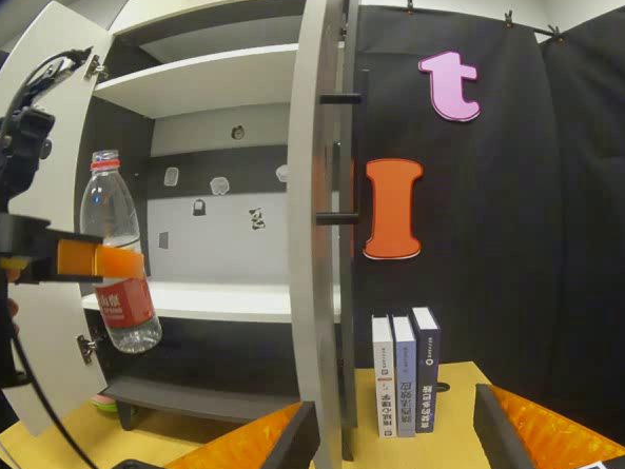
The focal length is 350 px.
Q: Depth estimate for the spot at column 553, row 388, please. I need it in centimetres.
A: About 74.3 centimetres
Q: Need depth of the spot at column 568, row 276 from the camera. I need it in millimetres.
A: About 767 millimetres
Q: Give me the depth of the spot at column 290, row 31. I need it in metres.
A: About 0.595 metres
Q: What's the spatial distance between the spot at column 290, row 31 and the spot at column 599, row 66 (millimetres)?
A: About 903 millimetres
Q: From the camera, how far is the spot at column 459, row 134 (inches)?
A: About 33.7 inches
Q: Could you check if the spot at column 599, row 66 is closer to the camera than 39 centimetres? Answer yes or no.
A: No
